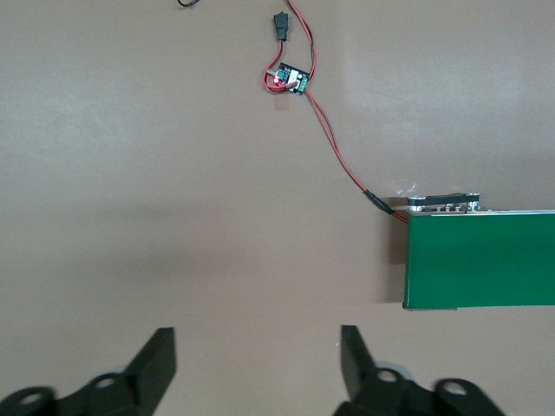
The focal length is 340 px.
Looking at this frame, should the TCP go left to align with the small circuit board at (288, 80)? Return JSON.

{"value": false}

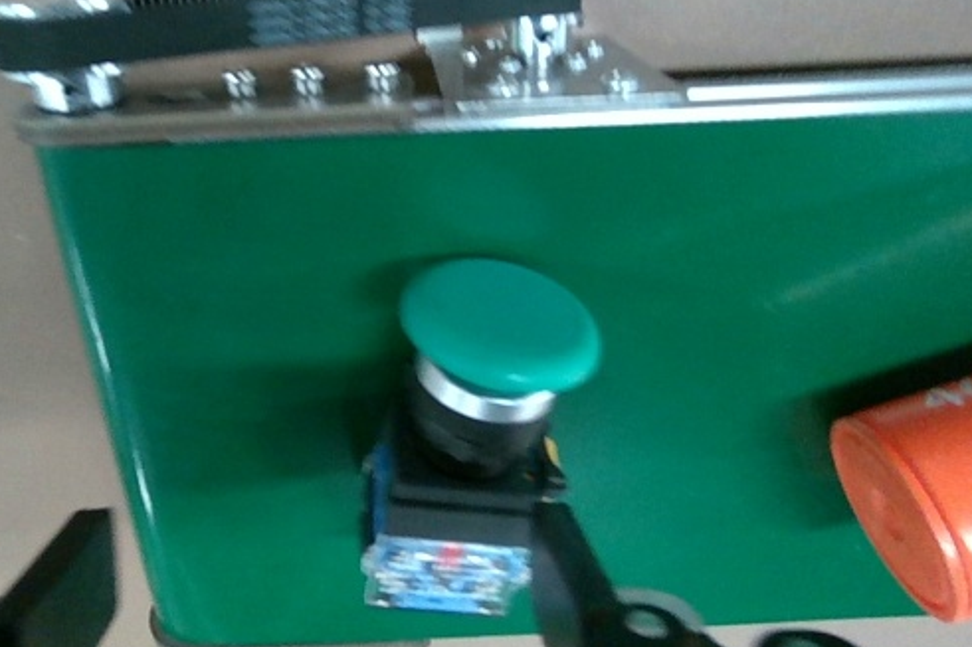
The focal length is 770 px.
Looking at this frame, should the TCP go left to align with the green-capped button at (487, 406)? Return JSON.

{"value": false}

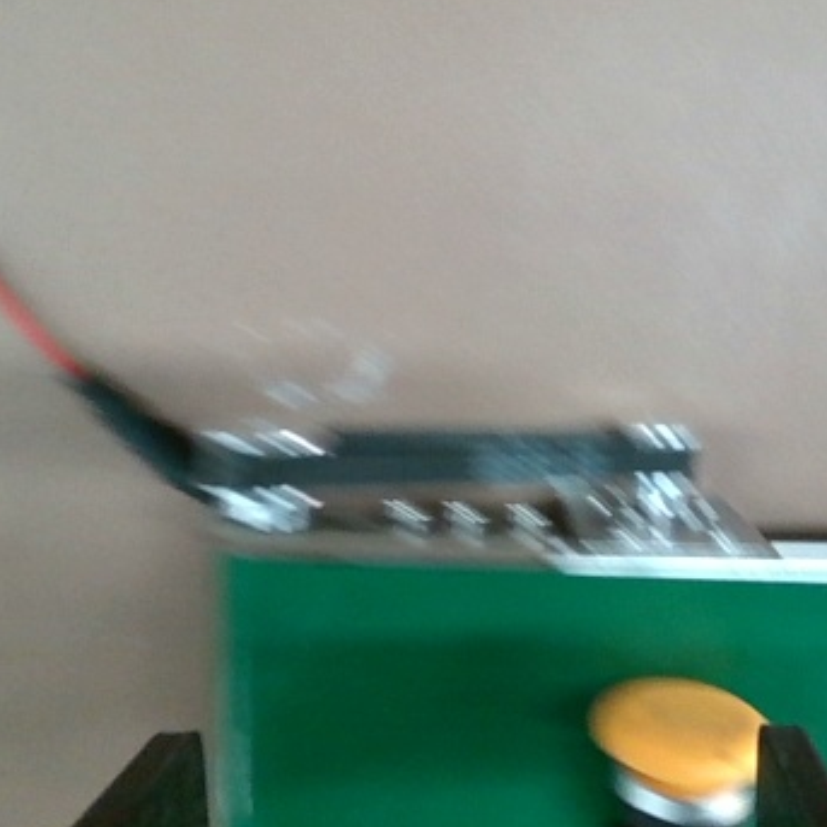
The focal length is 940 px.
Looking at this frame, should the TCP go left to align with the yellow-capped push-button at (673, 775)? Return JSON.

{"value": false}

